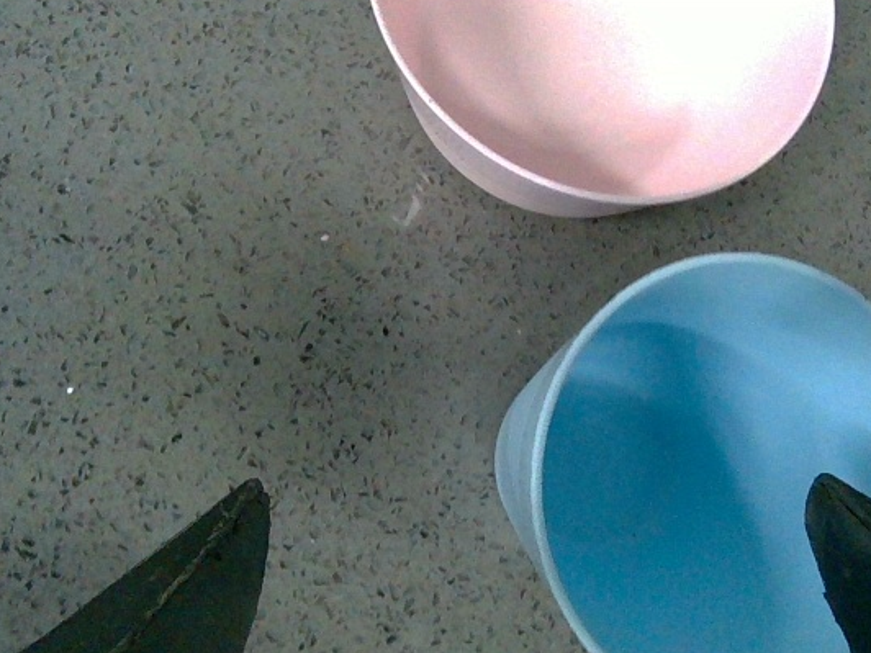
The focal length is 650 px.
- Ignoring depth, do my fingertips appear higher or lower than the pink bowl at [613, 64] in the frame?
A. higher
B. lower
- B
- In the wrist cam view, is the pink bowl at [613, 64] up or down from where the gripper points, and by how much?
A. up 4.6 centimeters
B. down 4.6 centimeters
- A
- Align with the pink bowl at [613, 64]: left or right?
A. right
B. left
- A
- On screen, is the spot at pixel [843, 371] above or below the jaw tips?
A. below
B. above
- B
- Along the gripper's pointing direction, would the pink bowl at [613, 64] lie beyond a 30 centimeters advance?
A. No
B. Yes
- A
